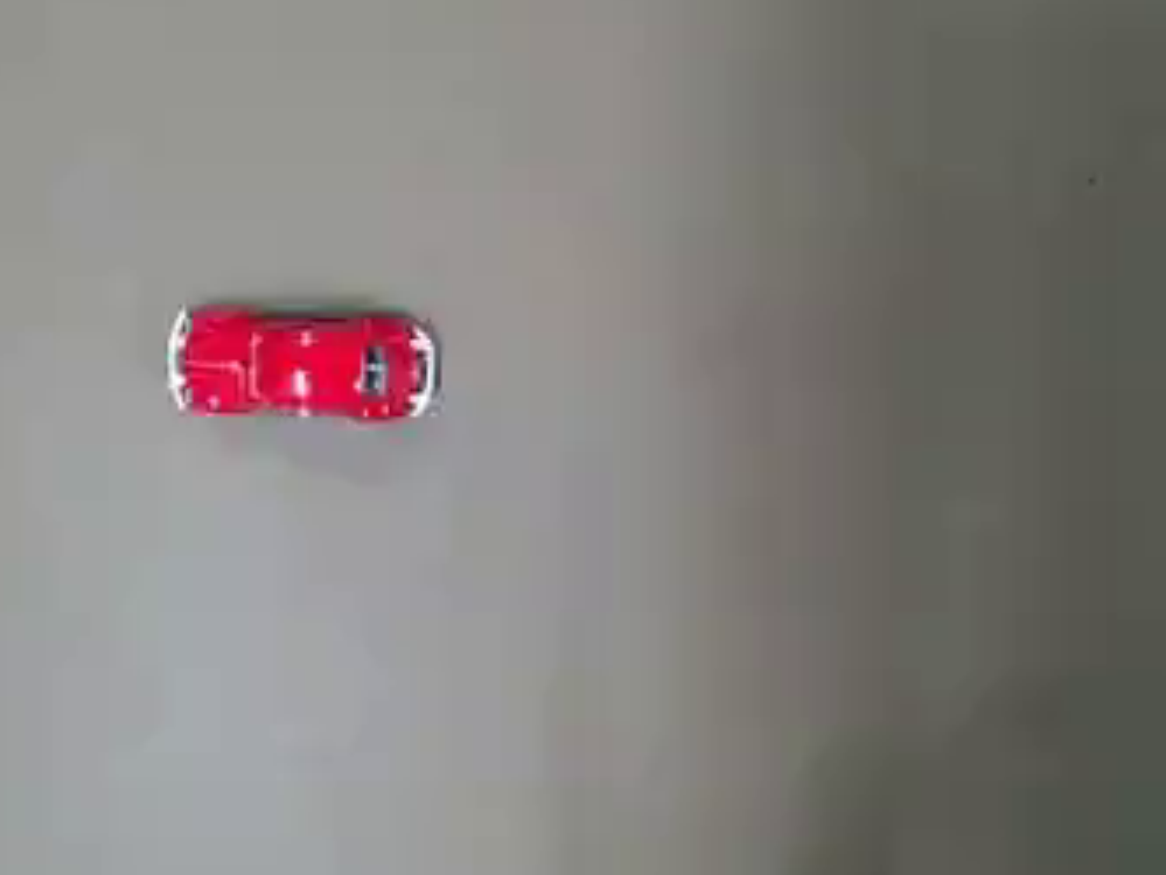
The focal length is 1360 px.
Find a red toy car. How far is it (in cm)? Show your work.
Position in the image: (365, 369)
Edge pixels: (169, 362), (435, 368)
Apparent size = √((435 - 169)² + (368 - 362)²) = 266 px
Real size ≈ 11.8 cm
Depth = focal length · real size / apparent size = 1360 · 11.8 / 266 = 60.3 cm
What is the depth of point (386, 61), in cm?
59.5
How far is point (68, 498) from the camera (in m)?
0.627
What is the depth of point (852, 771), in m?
0.646
